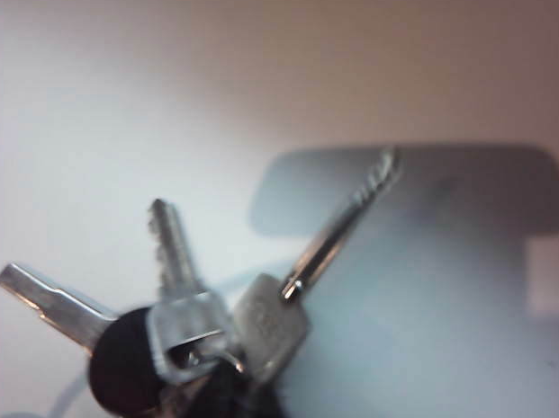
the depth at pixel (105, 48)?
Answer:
about 140 mm
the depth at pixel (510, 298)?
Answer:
about 105 mm
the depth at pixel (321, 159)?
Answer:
about 120 mm
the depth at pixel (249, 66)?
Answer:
about 131 mm
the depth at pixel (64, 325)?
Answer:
about 116 mm
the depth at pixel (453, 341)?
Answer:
about 104 mm
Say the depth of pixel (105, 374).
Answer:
about 104 mm
